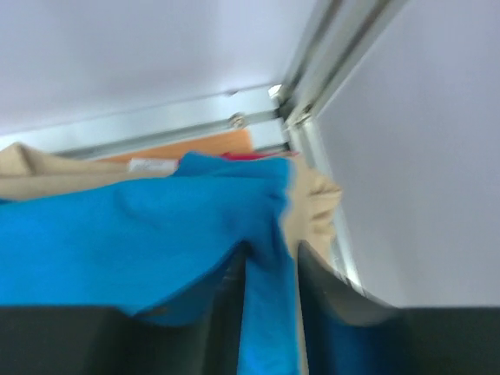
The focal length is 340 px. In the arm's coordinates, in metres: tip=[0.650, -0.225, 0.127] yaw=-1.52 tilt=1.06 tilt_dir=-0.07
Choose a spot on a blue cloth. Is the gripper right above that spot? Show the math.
Blue cloth: pixel (128, 245)
Going straight down, the gripper lands at: (271, 252)
Gap right in the image ≈ -0.070 m
Gap up in the image ≈ 0.006 m
Image right, in the arm's axes = (cos(yaw), sin(yaw)) = (cos(-1.52), sin(-1.52)) = (0.051, -0.999)
Image up, in the arm's axes = (-sin(yaw), cos(yaw)) = (0.999, 0.051)
Move = gap right × image right + gap up × image up = -0.070 × (0.051, -0.999) + 0.006 × (0.999, 0.051) = (0.002, 0.070) m
Goal = tip + move = (0.650, -0.225) + (0.002, 0.070) = (0.652, -0.155) m
Distance to move = √(0.002² + 0.070²) = 0.070 m
Lined up (within 0.02 m)? 0.070 ≥ 0.02, so no
